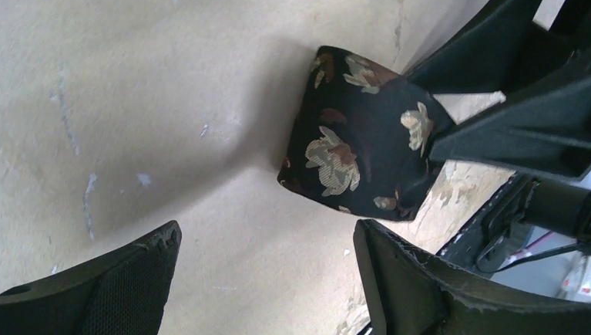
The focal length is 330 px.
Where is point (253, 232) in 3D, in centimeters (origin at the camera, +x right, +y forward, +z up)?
(-2.6, 20.0, -3.9)

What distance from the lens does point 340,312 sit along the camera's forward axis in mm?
277

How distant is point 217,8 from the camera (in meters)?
0.154

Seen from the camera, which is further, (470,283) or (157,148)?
(157,148)

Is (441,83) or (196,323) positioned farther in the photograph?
(441,83)

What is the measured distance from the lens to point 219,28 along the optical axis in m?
0.157

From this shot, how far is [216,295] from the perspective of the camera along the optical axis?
0.643 ft

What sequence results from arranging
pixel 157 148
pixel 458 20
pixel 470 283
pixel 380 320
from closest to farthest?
pixel 470 283 → pixel 380 320 → pixel 157 148 → pixel 458 20

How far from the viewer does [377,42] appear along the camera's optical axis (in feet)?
0.723

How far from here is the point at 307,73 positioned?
194mm

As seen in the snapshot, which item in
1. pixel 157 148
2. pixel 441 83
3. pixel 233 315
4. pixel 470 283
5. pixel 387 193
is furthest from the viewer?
pixel 441 83

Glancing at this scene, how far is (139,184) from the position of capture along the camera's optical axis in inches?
6.03

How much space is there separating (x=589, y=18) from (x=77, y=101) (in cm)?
25.5

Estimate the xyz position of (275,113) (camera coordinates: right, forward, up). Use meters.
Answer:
(-0.011, 0.188, 0.030)

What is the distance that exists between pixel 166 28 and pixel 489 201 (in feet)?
1.307

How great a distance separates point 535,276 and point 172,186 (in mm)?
682

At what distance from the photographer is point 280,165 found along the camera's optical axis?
19.9 centimetres

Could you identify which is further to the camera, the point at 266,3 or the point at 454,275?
the point at 266,3

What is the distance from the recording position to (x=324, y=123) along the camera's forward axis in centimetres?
16.5

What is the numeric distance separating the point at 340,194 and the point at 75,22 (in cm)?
13.3

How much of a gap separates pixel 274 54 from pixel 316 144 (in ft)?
0.179

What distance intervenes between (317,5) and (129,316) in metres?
0.172

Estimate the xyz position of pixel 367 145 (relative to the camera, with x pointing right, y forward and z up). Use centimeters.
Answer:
(3.5, 16.3, 1.1)
